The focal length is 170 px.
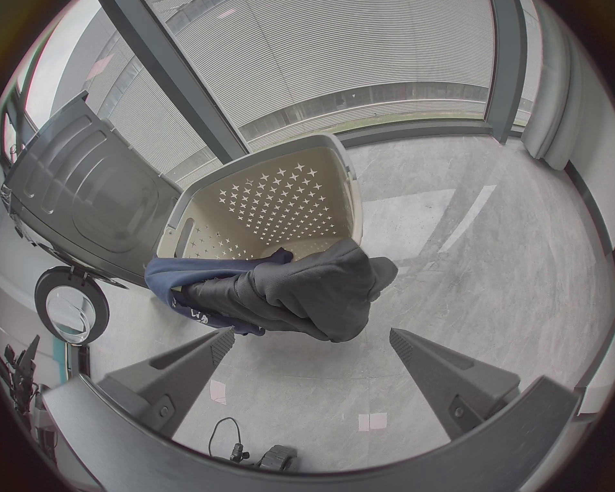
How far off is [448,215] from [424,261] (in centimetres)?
20.3

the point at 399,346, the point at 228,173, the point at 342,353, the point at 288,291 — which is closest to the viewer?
the point at 399,346

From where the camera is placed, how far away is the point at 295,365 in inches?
16.36

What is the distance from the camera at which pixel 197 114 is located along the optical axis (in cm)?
49.6

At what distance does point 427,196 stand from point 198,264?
726 millimetres

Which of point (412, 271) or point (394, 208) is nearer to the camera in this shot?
point (412, 271)

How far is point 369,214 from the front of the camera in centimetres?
56.0

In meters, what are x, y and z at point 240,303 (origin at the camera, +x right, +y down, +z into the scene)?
(-0.090, 0.078, 0.210)

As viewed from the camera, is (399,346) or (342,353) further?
(342,353)

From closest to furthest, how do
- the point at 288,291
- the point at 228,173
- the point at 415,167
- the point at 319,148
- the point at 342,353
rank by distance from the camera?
the point at 288,291 < the point at 319,148 < the point at 228,173 < the point at 342,353 < the point at 415,167

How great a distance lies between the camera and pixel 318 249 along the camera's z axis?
1.777 ft

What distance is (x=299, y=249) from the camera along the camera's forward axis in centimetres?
56.4

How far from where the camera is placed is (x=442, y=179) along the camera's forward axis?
0.53 meters

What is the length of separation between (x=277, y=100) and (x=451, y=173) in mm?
823

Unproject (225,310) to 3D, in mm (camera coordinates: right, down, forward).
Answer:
(-130, 103, 241)

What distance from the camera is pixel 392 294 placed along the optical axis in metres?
0.42

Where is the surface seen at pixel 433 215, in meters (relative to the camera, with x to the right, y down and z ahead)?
(0.424, -0.103, 0.482)

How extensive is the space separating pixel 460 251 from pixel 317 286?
1.715ft

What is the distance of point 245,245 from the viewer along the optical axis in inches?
20.75

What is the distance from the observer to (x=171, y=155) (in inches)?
30.32

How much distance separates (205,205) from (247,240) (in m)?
0.18

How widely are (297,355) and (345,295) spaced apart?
1.239 ft
